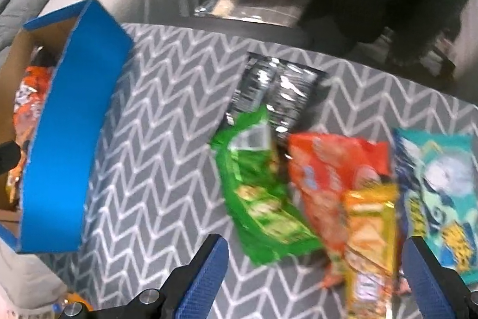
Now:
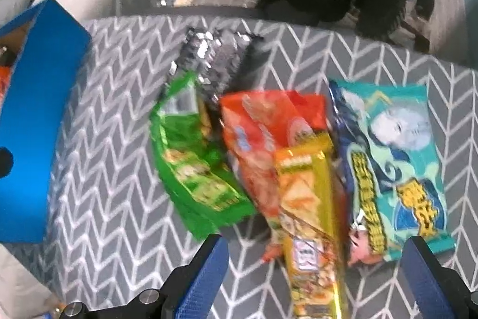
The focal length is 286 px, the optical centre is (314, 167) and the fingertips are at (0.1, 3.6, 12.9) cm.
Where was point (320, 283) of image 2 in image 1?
[377, 311]
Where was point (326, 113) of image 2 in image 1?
[390, 161]
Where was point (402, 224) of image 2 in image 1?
[444, 261]
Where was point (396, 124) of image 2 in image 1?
[445, 172]
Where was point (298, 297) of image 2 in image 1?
out of view
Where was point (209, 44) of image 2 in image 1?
[274, 75]
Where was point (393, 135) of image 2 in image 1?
[441, 182]
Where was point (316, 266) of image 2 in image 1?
[375, 297]
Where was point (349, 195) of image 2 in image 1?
[404, 236]
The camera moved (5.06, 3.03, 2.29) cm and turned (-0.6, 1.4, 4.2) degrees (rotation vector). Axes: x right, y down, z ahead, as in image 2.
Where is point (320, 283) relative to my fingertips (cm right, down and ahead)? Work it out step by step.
Match in image 1: (377, 311)
Lens distortion: too large to triangulate
Depth ~ 19.0 cm
Right of the camera ~ 0.5 cm
Down from the camera ~ 8.2 cm
From the fingertips = (right, down, depth) - fingertips = (0.5, 8.2, 19.0) - (0.1, 3.6, 12.9) = (0.4, 4.6, 6.1) cm
If I closed now, would that point be between the fingertips? no
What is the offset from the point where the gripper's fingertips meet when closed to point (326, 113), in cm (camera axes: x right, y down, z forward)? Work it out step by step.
Match in image 1: (390, 161)
Lens distortion: small
Corrected for the turn = (390, 161) rotated by (0.6, -1.4, -4.2) degrees = (382, 153)
Parallax in x = 382 - 326 = 56 px
Pixels from centre = 382 - 314 = 68 px
Depth = (focal length * move right - pixels from centre * move ahead) / parallax = (286 * 5.06 - 68 * 2.29) / 56 = (1447.16 - 155.72) / 56 = 1291.44 / 56 = 23.1 cm
Right of the camera = (x - centre x) * depth / focal length = (326 - 314) * 23.1 / 286 = 1.0 cm
Down from the camera = (y - centre y) * depth / focal length = (113 - 167) * 23.1 / 286 = -4.4 cm
From the fingertips = (right, down, depth) - fingertips = (1.0, -4.4, 23.1) - (0.1, 3.6, 12.9) = (0.9, -8.0, 10.2) cm
If I closed now, would that point be between the fingertips? no
